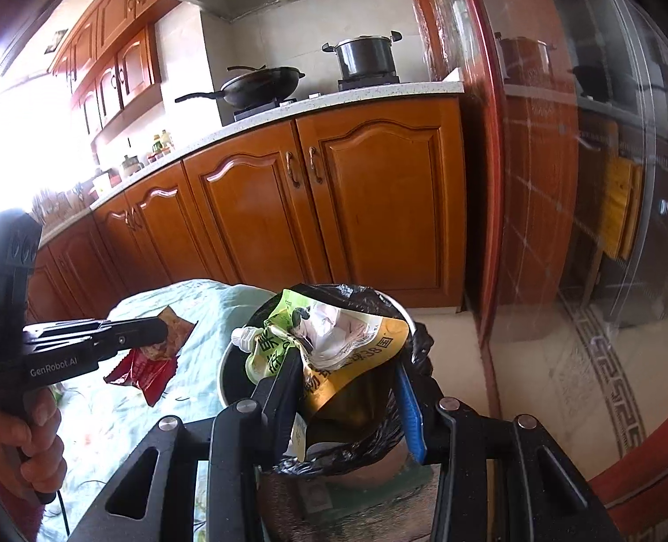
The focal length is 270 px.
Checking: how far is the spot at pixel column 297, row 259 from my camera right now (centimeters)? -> 94.4 cm.
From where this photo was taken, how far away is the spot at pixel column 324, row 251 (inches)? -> 35.5 in.
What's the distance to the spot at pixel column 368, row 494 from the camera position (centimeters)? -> 30.7 cm.
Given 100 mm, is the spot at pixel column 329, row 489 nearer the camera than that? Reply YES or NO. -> NO.
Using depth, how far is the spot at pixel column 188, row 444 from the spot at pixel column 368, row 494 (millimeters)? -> 391 mm.
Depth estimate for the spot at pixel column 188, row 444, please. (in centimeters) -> 6.0 cm.
